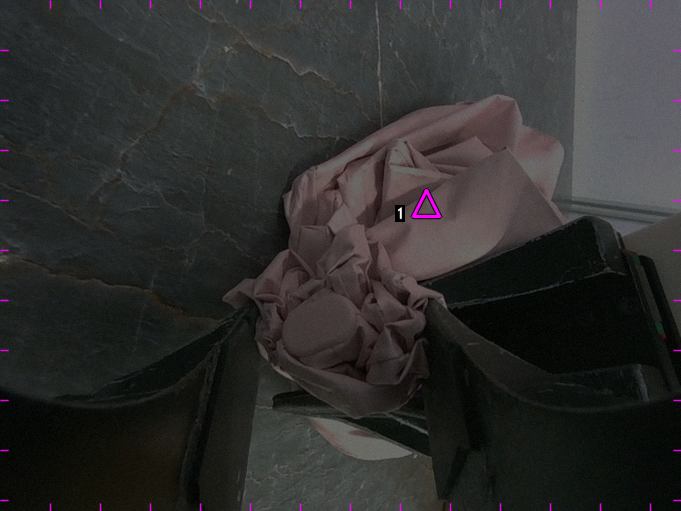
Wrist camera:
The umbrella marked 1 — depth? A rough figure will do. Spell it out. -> Six inches
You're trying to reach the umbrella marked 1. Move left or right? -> Right
